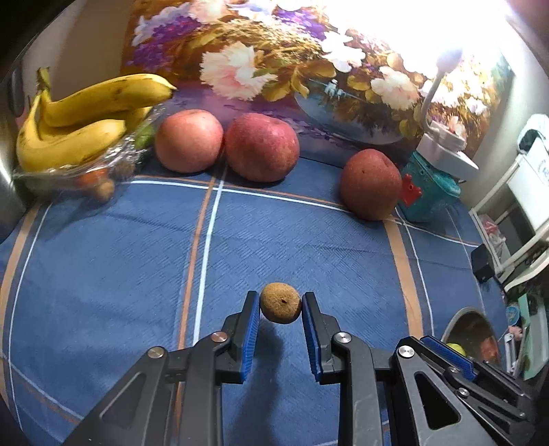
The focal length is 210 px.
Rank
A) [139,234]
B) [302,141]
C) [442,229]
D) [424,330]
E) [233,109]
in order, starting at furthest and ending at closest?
[442,229] → [302,141] → [233,109] → [424,330] → [139,234]

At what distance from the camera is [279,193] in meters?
0.22

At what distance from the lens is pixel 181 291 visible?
139 mm

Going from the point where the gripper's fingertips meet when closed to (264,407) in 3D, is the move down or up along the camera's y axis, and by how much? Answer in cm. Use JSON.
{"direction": "down", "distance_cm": 7.7}

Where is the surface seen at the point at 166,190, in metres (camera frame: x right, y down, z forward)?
(-0.108, -0.050, 0.180)

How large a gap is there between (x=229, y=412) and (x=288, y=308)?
0.09 m

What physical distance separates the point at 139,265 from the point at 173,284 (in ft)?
0.11

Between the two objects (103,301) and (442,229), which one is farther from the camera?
(442,229)

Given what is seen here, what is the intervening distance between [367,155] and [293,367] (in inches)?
8.35

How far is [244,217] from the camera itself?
187mm

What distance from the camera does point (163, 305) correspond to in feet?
0.42

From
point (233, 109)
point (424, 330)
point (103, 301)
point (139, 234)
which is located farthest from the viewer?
point (233, 109)

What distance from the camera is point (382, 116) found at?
22.3cm

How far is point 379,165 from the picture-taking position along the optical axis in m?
0.19

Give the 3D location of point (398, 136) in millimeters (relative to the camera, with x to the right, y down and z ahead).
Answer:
(177, -155, 244)

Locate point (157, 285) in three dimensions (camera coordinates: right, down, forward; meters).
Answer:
(-0.089, 0.033, 0.135)

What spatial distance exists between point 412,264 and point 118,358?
0.31m

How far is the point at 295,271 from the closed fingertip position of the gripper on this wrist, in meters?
0.05

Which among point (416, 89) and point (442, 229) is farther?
point (442, 229)

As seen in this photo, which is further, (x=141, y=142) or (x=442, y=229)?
(x=442, y=229)

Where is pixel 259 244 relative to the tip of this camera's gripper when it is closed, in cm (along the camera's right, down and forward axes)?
(-1.5, -3.2, 4.6)

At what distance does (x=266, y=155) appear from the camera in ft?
0.61

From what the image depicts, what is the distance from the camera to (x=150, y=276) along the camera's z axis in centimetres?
13.7

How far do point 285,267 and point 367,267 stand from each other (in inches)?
3.38

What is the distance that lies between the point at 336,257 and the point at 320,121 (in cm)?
17.1

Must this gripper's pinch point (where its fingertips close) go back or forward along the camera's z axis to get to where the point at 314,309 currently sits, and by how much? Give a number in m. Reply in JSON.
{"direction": "back", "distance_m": 0.031}

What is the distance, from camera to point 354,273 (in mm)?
187
